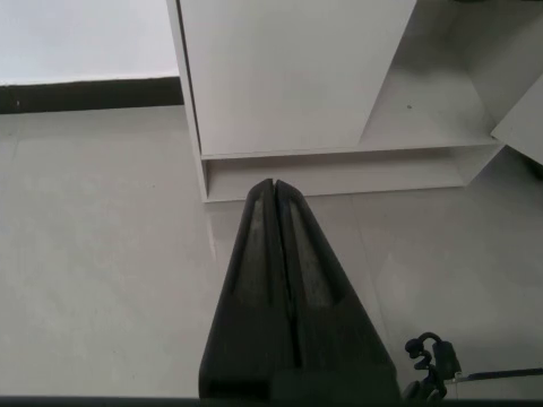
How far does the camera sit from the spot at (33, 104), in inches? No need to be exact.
24 in.

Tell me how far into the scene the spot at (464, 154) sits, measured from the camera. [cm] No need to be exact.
59 cm.

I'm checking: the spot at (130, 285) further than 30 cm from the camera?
Yes.

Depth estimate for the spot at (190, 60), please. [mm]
357 mm.

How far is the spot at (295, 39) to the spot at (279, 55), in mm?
22 mm.

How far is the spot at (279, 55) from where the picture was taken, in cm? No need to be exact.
37 cm.

